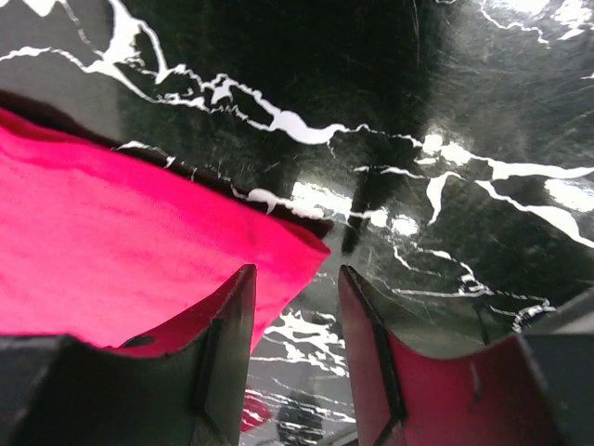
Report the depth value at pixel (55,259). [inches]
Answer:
7.4 inches.
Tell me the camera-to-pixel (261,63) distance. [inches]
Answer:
3.9 inches.
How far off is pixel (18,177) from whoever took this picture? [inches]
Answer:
5.6 inches.
